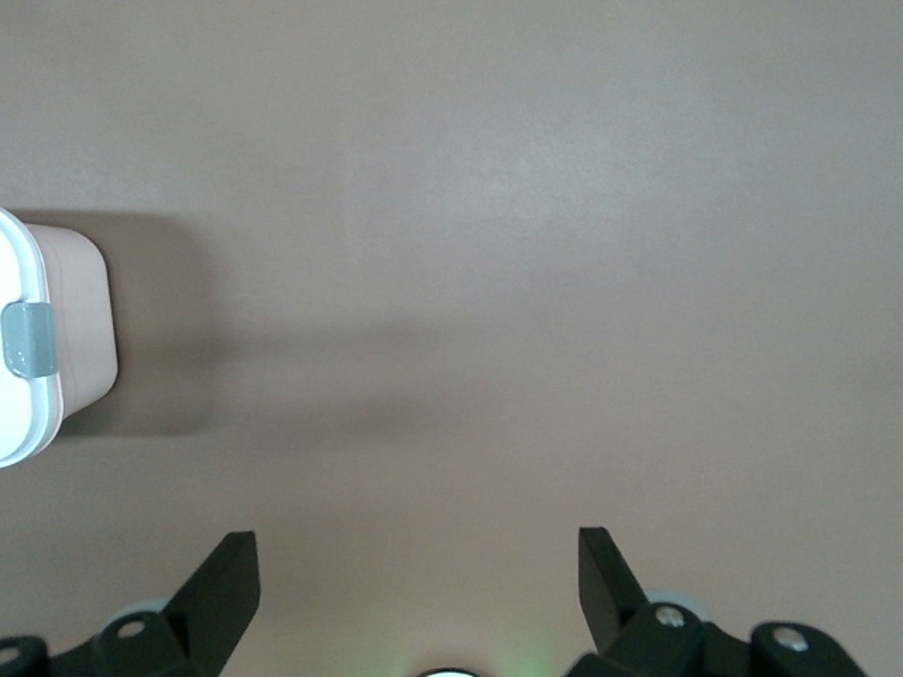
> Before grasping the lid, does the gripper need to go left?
Yes.
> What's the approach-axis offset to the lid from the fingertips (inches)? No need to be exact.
Roughly 10 inches.
